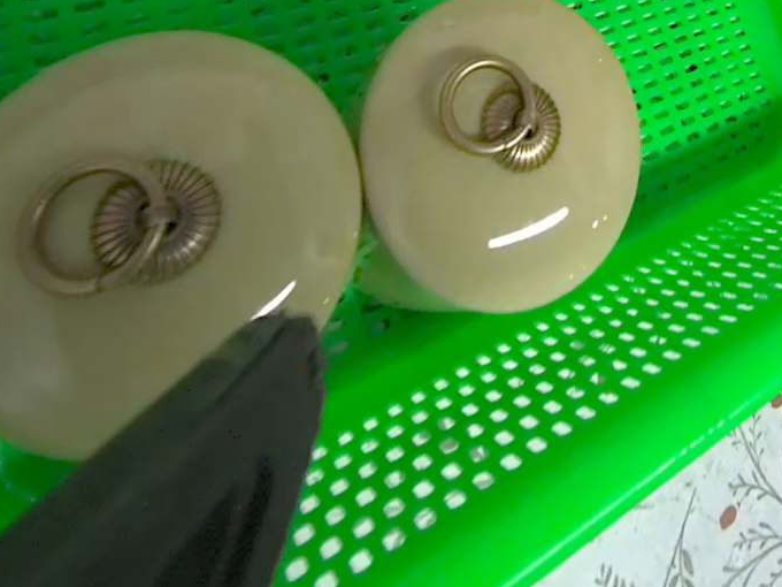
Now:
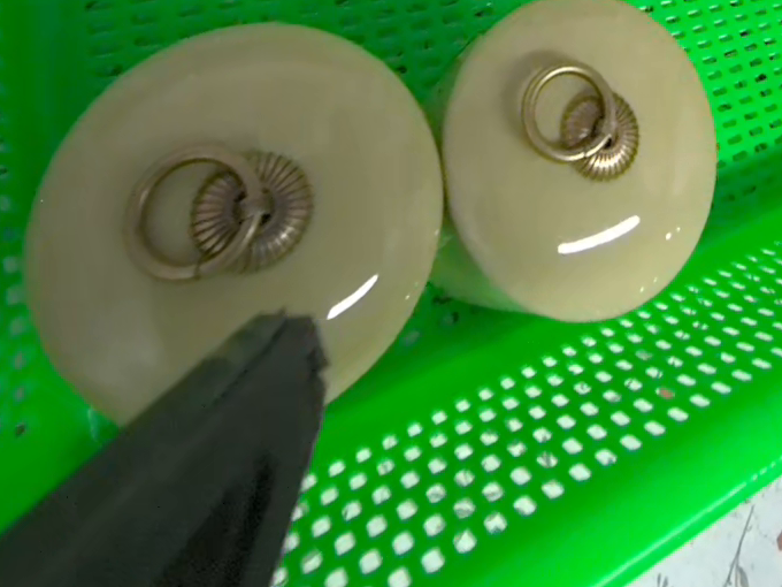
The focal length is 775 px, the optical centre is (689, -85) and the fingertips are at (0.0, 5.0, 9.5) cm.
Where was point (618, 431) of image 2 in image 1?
[549, 419]
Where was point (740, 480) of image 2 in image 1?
[668, 457]
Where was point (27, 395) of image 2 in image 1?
out of view
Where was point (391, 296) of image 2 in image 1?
[310, 301]
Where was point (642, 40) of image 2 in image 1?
[564, 33]
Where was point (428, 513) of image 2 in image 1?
[357, 517]
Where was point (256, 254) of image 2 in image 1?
[162, 264]
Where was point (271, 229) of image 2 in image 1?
[178, 237]
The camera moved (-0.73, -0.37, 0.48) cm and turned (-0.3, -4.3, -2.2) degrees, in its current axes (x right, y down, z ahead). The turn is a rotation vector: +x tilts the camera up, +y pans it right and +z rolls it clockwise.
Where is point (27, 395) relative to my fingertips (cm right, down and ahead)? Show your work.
In image 1: out of view, so can't triangulate
Depth by eye ≈ 18.8 cm
Right of the camera ≈ -16.1 cm
Down from the camera ≈ 11.0 cm
Offset = (right, down, depth) − fingertips = (-16.1, 11.0, 18.8) − (0.0, 5.0, 9.5) = (-16.1, 6.0, 9.3) cm
Would closing now pinch that exact spot? no
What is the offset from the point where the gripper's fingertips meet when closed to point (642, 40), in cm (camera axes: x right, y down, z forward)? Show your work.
In image 1: (564, 33)
Lens distortion: small
Without the rotation = (564, 33) rotated by (0.3, 4.3, 2.2) degrees = (619, 24)
Shift in x = 619 − 642 = -23 px
Pixels from centre = 619 − 689 = -70 px
Depth = (focal length × move right − pixels from centre × move ahead) / shift = (775 × (-0.73) − (-70) × 0.48) / (-23) = (-565.75 − (-33.6)) / (-23) = -532.15 / (-23) = 23.1 cm
Right of the camera ≈ -1.4 cm
Down from the camera ≈ 3.5 cm
Offset = (right, down, depth) − fingertips = (-1.4, 3.5, 23.1) − (0.0, 5.0, 9.5) = (-1.4, -1.5, 13.6) cm
Would closing now pinch that exact spot? no
